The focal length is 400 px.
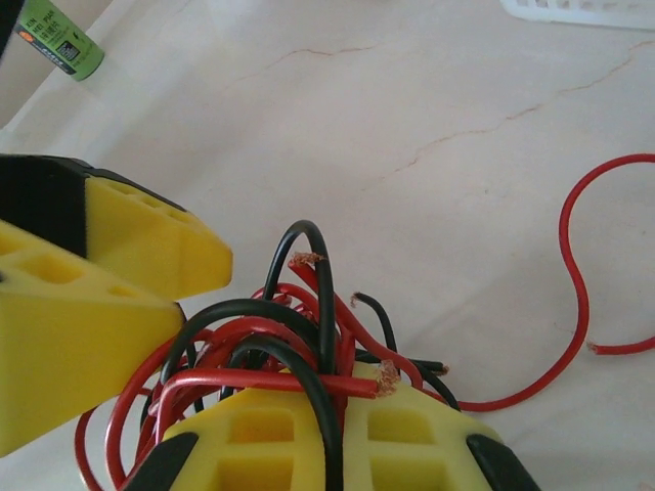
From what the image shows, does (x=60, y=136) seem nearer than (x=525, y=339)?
No

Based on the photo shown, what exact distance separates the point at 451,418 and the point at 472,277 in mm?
120

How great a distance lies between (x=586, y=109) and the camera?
7.44 inches

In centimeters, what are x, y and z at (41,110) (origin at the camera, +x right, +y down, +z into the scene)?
(-35.0, -16.6, 49.0)

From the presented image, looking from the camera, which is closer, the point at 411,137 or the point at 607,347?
the point at 607,347

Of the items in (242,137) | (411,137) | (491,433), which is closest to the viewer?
(491,433)

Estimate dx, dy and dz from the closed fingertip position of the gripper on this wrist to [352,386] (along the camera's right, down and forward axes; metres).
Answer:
(0.003, -0.009, -0.024)

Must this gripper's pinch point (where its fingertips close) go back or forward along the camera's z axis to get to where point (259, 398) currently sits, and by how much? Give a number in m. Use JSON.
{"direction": "back", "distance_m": 0.019}

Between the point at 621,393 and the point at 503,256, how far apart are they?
6.5 cm

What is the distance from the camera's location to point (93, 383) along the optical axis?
3.21 inches

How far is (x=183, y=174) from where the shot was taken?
0.31m

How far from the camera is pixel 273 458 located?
2.31 inches

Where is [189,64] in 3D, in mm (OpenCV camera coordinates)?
(-128, -171, 378)

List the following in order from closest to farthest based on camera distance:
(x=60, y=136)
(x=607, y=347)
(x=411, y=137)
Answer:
(x=607, y=347), (x=411, y=137), (x=60, y=136)

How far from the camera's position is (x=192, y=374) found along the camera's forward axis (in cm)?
7.7

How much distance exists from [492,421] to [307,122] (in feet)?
0.68

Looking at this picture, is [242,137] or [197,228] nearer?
[197,228]

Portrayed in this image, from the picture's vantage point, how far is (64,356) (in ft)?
0.25

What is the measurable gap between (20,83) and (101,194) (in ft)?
1.92

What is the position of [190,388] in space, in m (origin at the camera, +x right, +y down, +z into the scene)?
(-0.029, 0.030, 0.085)

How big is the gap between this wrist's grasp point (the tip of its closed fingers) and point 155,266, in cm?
9.2

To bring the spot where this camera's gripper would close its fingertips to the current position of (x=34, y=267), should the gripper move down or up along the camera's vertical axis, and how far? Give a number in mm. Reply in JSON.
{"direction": "up", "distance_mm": 29}

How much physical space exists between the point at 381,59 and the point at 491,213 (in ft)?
0.46

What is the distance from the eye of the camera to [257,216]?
0.25 meters

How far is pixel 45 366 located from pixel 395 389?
6.5 centimetres

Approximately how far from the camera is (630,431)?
13.4cm

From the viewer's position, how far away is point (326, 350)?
0.08 m
